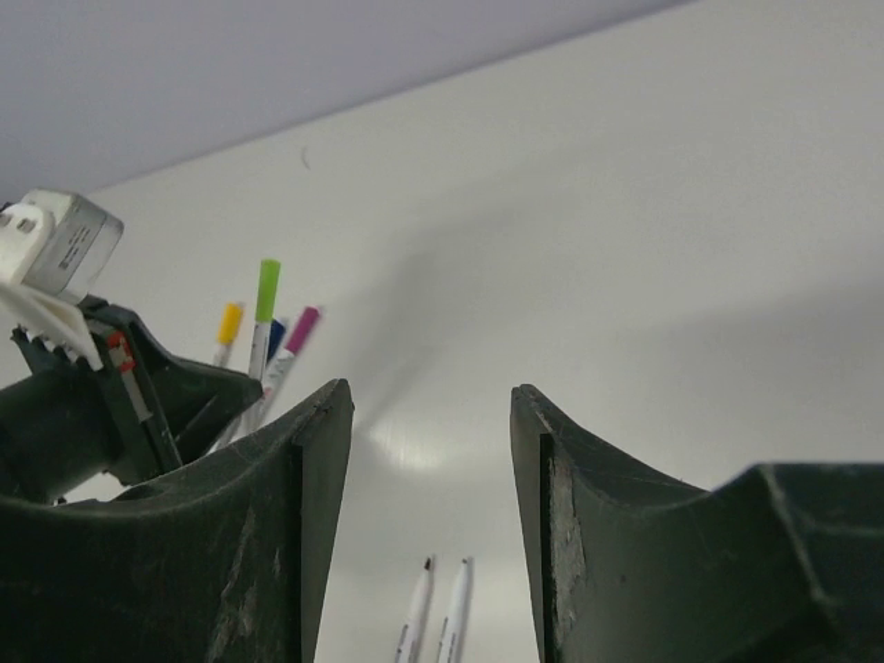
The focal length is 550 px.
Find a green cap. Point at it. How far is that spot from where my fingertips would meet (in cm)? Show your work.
Where the fingertips would meet: at (441, 389), depth ≈ 14.9 cm
Green cap: at (268, 282), depth ≈ 35.5 cm
Ahead = object depth − fingertip depth = 35.5 − 14.9 = 20.6 cm
Right of the fingertips ≈ -11.7 cm
Down from the fingertips ≈ -4.6 cm
Straight-line distance = √(ahead² + right² + down²) = √(20.6² + (-11.7)² + (-4.6)²) = 24.1 cm
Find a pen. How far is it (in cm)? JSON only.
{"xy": [409, 638], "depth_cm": 31.6}
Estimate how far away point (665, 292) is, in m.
0.359
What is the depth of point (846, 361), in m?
0.300
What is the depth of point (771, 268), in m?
0.340
